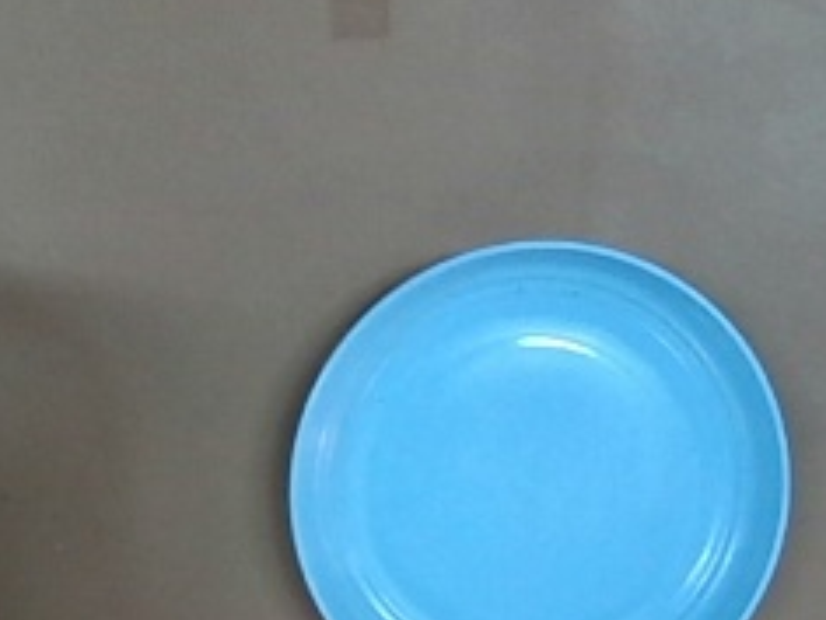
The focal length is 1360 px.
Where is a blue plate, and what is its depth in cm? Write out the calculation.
Location: (540, 439)
Endpoints: (292, 488), (789, 488)
Size in the image = 789 - 292 = 497 px
Actual size ≈ 19.9 cm
Distance from the camera = focal length × actual size / size in the image = 1360 × 19.9 / 497 = 54.5 cm
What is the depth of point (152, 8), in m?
0.530
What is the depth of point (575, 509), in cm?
55.2
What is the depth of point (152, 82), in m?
0.534
